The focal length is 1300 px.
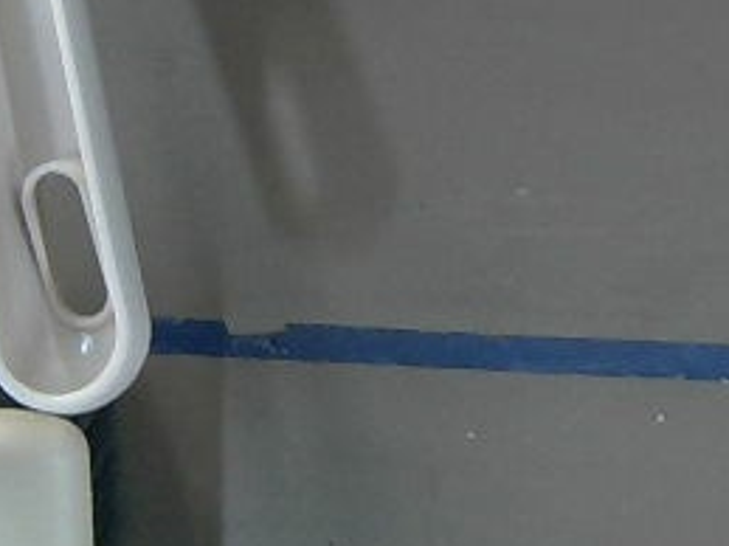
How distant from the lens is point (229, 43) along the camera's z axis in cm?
33.5

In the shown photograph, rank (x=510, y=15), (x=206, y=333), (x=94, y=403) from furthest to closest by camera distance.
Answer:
(x=206, y=333)
(x=510, y=15)
(x=94, y=403)

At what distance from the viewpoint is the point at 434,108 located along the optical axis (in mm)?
332

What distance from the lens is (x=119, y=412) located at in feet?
1.191

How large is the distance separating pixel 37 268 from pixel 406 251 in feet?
0.344

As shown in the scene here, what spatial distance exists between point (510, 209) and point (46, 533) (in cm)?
13.6

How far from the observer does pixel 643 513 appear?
353 mm

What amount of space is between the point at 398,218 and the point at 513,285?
3.5 cm

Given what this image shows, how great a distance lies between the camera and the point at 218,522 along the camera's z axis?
1.203 ft

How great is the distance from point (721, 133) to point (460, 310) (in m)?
0.082

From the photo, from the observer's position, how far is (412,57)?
33.0cm

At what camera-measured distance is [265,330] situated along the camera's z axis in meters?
0.353

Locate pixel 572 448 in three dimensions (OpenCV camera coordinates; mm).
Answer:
(56, 47, 351)

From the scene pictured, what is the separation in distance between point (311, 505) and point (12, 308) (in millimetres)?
124

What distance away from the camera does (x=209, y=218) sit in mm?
347

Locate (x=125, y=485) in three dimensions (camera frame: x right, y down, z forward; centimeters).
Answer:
(-6.4, 5.7, 36.8)

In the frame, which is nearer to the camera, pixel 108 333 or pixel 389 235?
pixel 108 333

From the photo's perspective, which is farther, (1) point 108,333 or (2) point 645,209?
(2) point 645,209

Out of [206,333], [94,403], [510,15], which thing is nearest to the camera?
[94,403]

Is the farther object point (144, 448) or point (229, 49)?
point (144, 448)

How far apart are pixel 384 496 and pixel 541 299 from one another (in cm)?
6.9

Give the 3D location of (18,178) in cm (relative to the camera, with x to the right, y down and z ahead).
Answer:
(-7.0, -1.9, 27.0)

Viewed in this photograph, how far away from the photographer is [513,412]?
350mm
